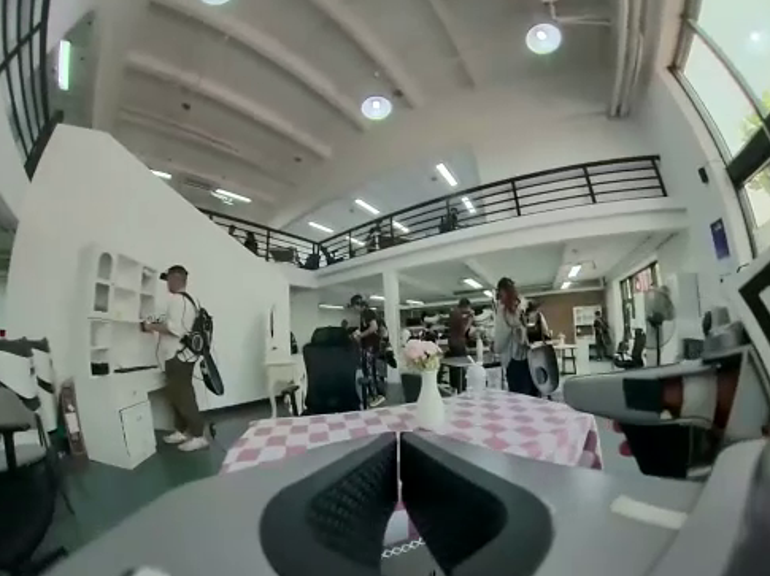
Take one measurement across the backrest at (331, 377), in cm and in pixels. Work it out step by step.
Real size ≈ 40.7 cm
Edge pixels: (307, 378), (355, 377)
Size in pixels = sqrt((355 - 307)^2 + (378 - 377)^2) = 48 px
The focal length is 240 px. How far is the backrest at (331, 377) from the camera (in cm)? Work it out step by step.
Depth = focal length * real size / size in pixels = 240 * 40.7 / 48 = 203.5 cm
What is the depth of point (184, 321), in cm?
192.3
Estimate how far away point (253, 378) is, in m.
2.840
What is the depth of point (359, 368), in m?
2.005
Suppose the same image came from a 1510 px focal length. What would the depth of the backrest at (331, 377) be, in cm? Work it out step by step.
Depth = focal length * real size / size in pixels = 1510 * 40.7 / 48 = 1280.4 cm
